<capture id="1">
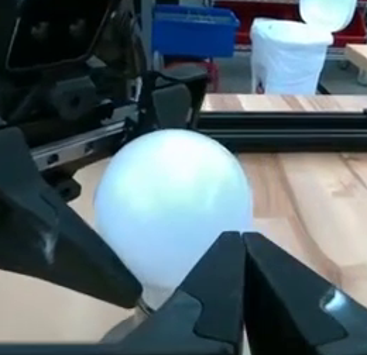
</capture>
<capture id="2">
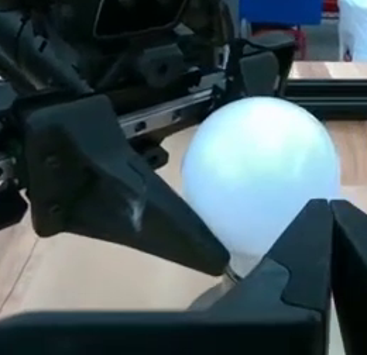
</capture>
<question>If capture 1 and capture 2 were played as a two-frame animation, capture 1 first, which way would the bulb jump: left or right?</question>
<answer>right</answer>
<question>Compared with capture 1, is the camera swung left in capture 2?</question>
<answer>yes</answer>
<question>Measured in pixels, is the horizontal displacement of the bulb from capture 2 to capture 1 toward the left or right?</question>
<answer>left</answer>
